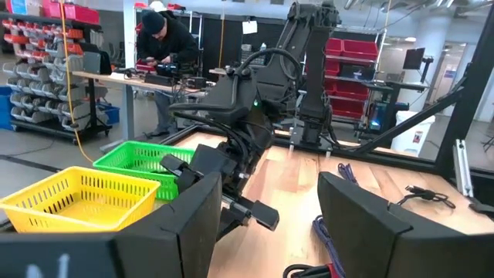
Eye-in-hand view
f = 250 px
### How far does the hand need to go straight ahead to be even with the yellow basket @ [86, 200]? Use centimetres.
23.9 cm.

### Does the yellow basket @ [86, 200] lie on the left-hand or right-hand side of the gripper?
Left.

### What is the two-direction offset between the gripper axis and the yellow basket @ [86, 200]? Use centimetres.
Left: 26.8 cm / down: 16.6 cm.

